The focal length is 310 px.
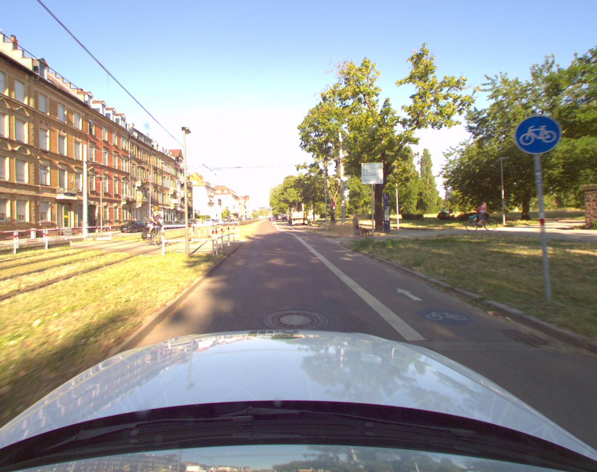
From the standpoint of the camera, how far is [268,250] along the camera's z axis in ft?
46.6

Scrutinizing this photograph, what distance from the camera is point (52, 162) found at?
30.1 m

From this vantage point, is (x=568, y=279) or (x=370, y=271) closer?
(x=568, y=279)

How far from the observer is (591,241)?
1157cm

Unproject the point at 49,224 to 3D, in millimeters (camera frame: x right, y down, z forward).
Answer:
(-26045, -1119, 29773)

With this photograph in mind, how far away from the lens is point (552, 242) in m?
12.1

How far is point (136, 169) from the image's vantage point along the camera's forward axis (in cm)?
4987

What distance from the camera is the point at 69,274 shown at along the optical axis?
7.52 m

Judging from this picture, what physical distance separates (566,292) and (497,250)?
211 inches

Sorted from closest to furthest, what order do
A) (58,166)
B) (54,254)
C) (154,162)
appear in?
(54,254) → (58,166) → (154,162)

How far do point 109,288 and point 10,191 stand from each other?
2953 cm

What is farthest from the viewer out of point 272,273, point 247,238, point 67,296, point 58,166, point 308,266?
point 58,166

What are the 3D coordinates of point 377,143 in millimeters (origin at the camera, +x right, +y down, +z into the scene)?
(5025, -5977, 20245)

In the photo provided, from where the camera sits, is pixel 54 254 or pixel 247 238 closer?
pixel 54 254

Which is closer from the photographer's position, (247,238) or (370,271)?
(370,271)

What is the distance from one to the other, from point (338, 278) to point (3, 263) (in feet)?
37.6

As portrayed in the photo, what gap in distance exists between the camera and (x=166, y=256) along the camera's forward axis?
10852mm

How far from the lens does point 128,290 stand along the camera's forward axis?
5484 millimetres

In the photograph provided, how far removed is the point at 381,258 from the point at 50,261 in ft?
37.8

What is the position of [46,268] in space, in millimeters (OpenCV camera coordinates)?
(-7599, 957, 8686)

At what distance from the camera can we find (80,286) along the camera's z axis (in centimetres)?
599

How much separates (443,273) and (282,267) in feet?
14.0

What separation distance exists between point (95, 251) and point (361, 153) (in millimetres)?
17117
